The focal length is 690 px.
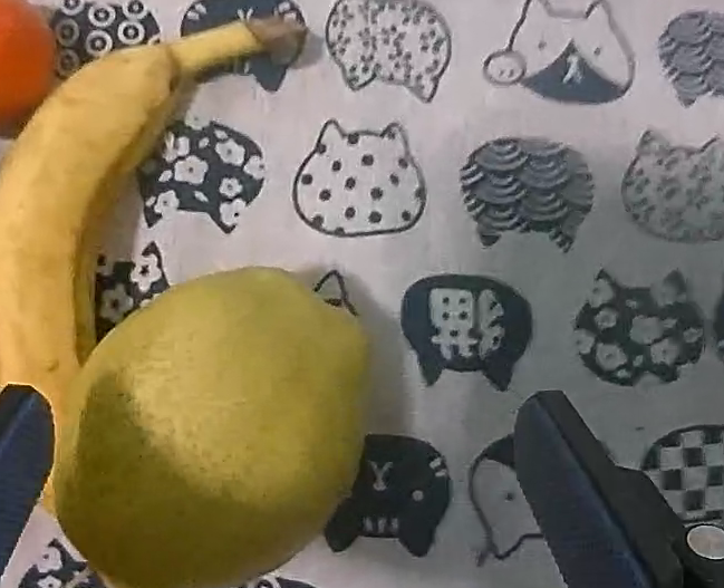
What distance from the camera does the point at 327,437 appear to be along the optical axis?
141 mm

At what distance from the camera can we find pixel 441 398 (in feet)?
0.622

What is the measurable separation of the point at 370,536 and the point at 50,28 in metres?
0.189

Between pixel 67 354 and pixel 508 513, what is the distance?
0.413 feet

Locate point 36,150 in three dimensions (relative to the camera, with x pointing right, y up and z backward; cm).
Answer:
(-8.9, 3.8, -17.0)

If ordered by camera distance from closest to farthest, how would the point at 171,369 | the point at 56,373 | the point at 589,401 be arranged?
the point at 171,369, the point at 56,373, the point at 589,401

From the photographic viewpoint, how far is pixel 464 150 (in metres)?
0.204

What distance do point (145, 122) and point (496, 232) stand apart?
106mm

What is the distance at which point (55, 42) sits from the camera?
0.187 metres

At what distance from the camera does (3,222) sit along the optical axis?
16.5 centimetres

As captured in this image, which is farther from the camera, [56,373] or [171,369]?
[56,373]

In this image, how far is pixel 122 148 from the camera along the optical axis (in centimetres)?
18.0

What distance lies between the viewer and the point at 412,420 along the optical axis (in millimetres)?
188

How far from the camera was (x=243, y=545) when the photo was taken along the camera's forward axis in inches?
5.19

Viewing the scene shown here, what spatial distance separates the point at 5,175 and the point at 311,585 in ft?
0.464

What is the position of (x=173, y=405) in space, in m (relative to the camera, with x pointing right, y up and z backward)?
(-0.036, -0.022, -0.129)

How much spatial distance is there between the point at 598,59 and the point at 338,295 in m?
0.113

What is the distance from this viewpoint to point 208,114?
0.202m

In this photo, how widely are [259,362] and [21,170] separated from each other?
9.1 cm

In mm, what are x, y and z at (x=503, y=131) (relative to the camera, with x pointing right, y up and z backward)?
(44, 49, -205)

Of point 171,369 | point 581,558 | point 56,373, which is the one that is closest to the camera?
point 581,558

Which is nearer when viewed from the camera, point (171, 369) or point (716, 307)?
point (171, 369)

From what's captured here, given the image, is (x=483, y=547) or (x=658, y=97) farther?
(x=658, y=97)
